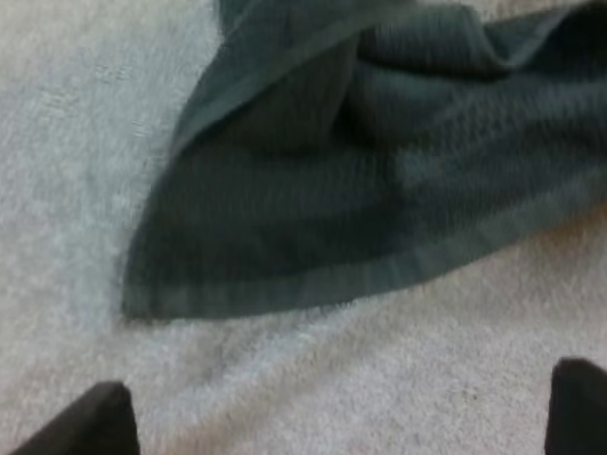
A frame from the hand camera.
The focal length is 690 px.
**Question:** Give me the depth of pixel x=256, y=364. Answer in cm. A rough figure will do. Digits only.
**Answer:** 30

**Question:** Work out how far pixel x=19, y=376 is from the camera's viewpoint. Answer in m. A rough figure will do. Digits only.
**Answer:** 0.28

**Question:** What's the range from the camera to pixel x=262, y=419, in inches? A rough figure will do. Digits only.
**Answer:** 11

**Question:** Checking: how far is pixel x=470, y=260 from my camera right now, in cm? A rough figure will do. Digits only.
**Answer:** 32

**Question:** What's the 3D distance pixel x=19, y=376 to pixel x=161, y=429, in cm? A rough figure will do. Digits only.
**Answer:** 6

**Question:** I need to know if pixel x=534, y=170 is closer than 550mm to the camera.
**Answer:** yes

